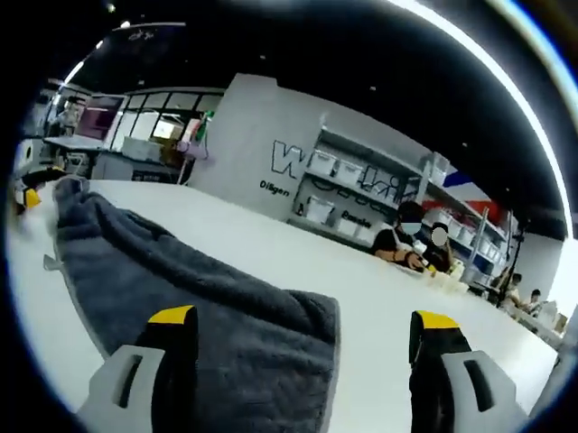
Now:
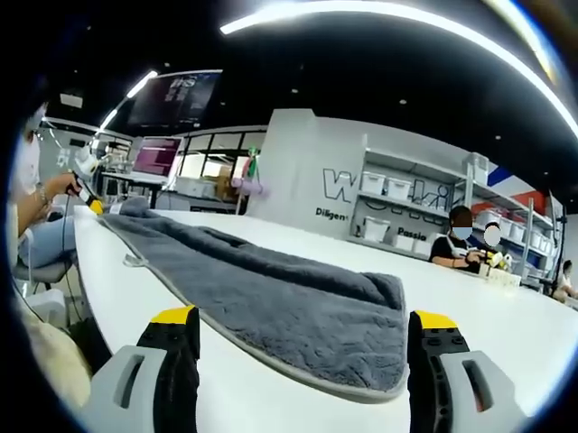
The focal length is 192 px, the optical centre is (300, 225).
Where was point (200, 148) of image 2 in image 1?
[156, 106]
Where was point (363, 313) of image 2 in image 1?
[281, 351]
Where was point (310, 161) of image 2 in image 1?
[262, 131]
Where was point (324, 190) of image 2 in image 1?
[271, 163]
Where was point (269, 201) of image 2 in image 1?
[214, 169]
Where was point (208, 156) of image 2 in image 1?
[161, 115]
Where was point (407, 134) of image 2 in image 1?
[369, 121]
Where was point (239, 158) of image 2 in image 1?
[191, 120]
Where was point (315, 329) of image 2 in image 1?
[217, 379]
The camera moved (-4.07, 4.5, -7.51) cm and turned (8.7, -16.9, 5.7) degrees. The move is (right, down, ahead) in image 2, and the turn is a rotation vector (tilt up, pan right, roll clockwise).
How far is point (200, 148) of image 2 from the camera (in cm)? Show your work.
Match in image 1: (156, 106)
Lens distortion: too large to triangulate
Depth by eye ≈ 448.1 cm
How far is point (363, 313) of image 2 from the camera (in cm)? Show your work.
Match in image 1: (281, 351)
Lens distortion: too large to triangulate
Depth by eye ≈ 22.8 cm
